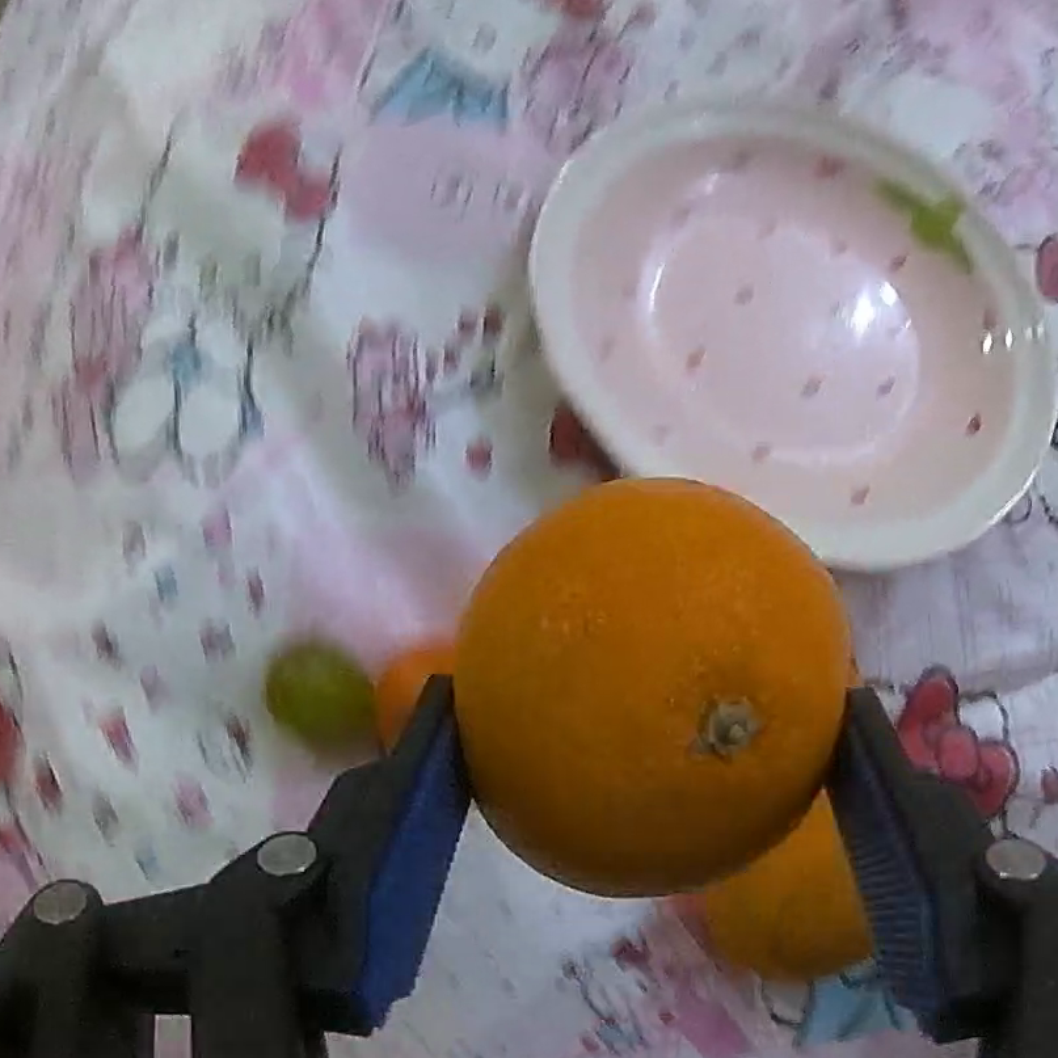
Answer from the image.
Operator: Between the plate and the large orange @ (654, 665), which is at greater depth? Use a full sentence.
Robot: Of the plate and the large orange @ (654, 665), the more remote from the camera is the plate.
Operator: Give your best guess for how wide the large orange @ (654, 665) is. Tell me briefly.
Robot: Measured across, the large orange @ (654, 665) comes to 53 mm.
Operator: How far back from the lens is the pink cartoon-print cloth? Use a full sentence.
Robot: The depth at the pink cartoon-print cloth is 231 mm.
